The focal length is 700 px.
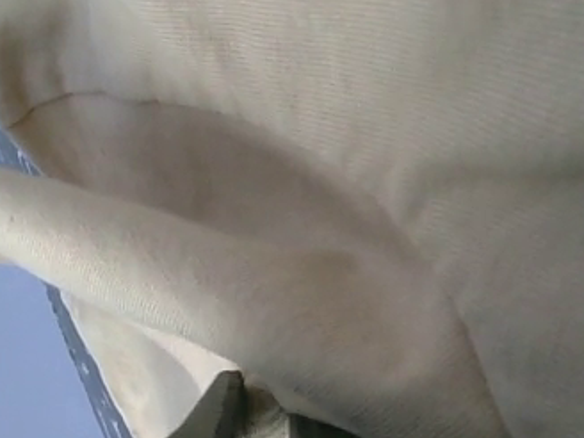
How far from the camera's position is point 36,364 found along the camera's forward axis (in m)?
0.529

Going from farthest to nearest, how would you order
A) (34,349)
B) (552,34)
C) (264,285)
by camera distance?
(34,349) > (264,285) > (552,34)

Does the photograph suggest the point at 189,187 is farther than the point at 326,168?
Yes

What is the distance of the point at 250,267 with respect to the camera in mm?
116

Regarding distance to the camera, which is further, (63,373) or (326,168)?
(63,373)

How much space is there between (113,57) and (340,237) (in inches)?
3.26

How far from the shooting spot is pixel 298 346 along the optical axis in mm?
108

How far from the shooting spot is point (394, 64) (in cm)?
9.1

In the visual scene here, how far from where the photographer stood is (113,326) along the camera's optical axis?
0.268 meters

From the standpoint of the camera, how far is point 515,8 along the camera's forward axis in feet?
0.241

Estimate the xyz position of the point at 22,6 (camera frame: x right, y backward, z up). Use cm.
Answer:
(-7.2, -19.1, 5.6)

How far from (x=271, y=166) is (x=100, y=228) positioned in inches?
1.33

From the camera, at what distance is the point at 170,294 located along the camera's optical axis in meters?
0.120

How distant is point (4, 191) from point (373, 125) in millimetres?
81

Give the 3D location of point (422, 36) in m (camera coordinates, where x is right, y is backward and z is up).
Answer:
(0.015, -0.085, 0.021)

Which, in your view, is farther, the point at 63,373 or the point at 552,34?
the point at 63,373

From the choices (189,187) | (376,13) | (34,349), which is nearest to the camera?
(376,13)

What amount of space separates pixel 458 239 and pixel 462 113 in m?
0.018

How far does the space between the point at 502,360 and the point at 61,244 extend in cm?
8.4

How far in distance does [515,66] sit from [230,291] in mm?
59

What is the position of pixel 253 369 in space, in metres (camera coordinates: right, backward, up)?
(-0.006, -0.113, -0.025)

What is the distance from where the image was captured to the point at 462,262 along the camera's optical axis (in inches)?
3.69

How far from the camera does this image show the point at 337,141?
0.109 metres
